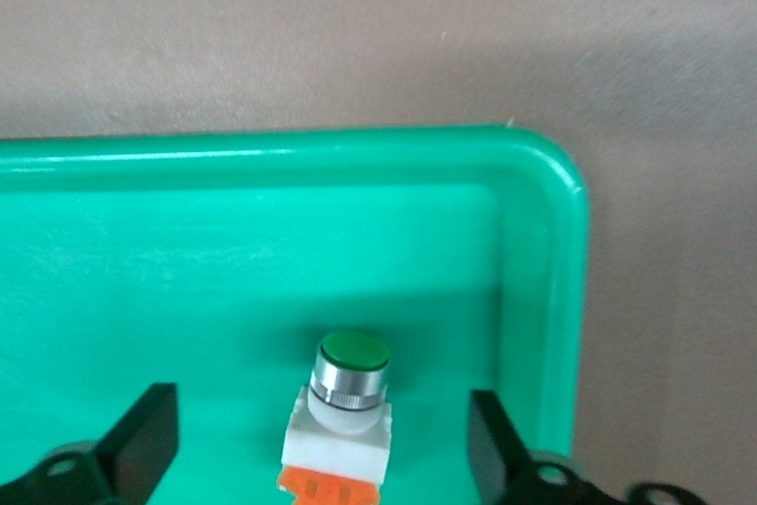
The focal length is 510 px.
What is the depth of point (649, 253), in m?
0.18
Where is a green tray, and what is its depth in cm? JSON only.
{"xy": [103, 267], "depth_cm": 19.9}
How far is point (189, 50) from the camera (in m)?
0.18
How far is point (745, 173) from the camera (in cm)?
17.3
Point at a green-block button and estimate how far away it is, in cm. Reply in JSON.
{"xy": [349, 349], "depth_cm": 18.1}
